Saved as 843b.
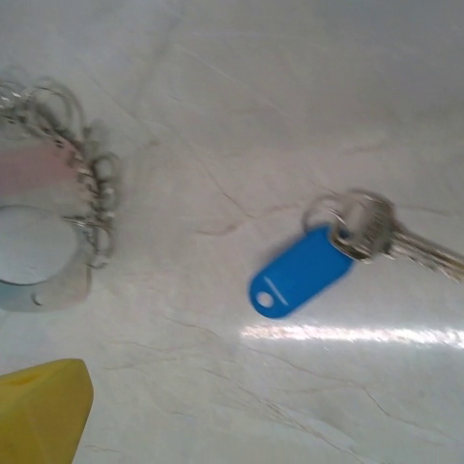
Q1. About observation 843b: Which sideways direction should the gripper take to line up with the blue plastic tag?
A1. right

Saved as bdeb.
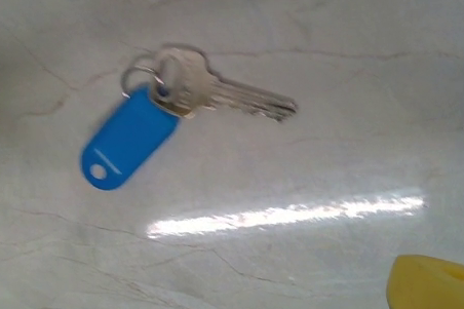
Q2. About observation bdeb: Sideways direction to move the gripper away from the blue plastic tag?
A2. right

